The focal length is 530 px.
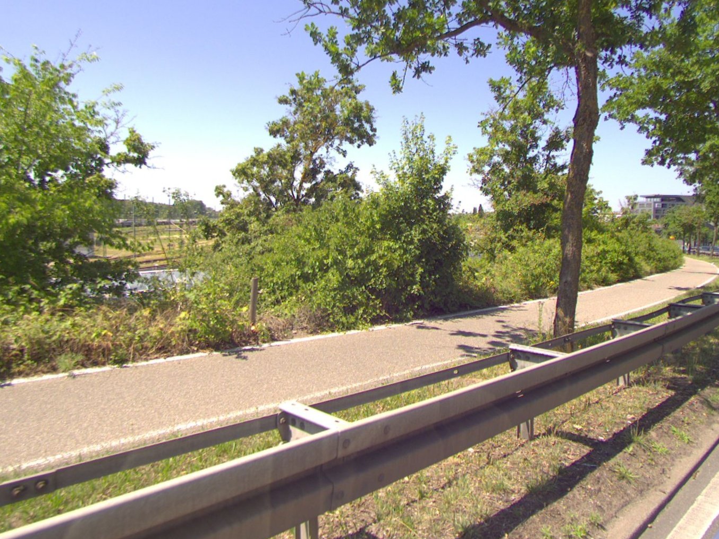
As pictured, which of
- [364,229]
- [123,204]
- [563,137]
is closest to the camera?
[123,204]

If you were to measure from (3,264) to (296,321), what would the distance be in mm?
3711

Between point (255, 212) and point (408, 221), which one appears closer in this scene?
point (408, 221)

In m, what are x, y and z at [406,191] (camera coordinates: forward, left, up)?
(8.59, -0.77, 1.22)

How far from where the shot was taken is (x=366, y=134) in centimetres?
1492

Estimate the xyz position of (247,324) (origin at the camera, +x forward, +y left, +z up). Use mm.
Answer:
(6283, 1335, -627)

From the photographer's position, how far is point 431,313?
29.5 feet

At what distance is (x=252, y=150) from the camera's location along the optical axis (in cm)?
1701

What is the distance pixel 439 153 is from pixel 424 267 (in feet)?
7.00

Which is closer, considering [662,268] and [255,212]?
[255,212]

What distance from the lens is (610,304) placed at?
11468 mm

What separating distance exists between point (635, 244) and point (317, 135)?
11524 millimetres

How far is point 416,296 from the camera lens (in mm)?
9341

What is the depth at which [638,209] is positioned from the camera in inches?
1652

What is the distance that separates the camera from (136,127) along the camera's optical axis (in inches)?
379

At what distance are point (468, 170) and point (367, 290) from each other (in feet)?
42.0

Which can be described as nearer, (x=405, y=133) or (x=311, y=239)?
(x=311, y=239)

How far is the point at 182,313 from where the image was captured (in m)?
6.83

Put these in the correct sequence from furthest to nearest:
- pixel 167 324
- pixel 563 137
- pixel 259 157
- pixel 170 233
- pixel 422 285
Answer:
pixel 563 137 → pixel 259 157 → pixel 422 285 → pixel 170 233 → pixel 167 324

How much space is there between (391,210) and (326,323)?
2210 mm

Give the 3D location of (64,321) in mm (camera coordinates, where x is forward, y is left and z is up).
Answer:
(5194, 2975, -502)

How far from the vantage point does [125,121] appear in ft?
29.6

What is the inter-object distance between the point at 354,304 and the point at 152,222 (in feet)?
10.3
